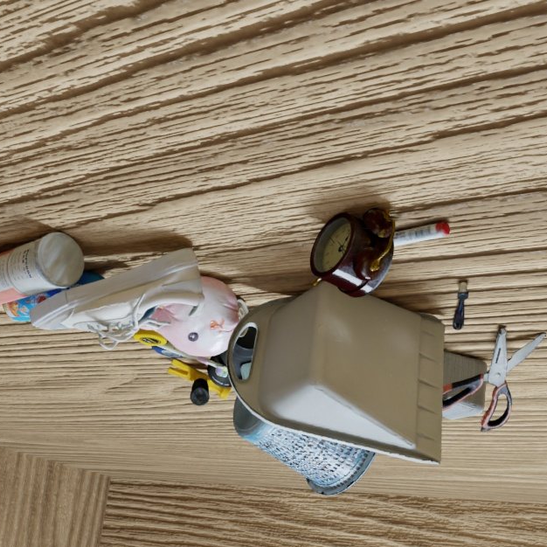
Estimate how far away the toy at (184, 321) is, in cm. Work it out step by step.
Edge pixels: (154, 309), (226, 349)
Actual size ≈ 11.4 cm
Apparent size = sqrt((226 - 154)^2 + (349 - 309)^2) = 82 px
Focal length ≈ 800 px
Depth = focal length * actual size / apparent size = 800 * 11.4 / 82 = 111.2 cm
